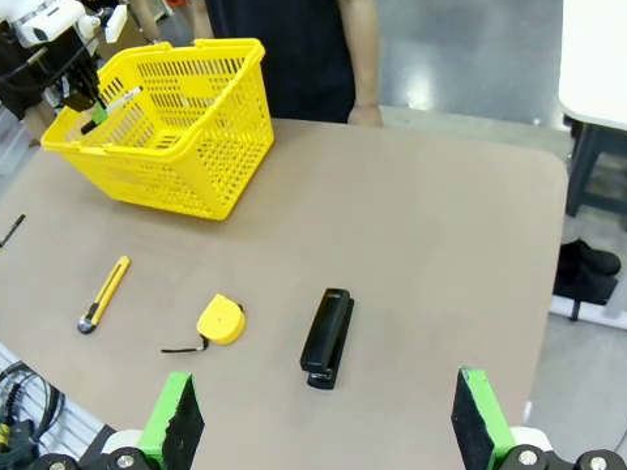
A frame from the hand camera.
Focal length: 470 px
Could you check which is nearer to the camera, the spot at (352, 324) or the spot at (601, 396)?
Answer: The spot at (352, 324).
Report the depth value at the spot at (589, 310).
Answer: About 4.4 feet.
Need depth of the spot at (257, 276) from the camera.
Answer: About 2.2 feet.
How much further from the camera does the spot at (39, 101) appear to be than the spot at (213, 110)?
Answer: About 5.1 feet.
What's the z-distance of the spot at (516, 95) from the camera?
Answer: About 6.8 feet.
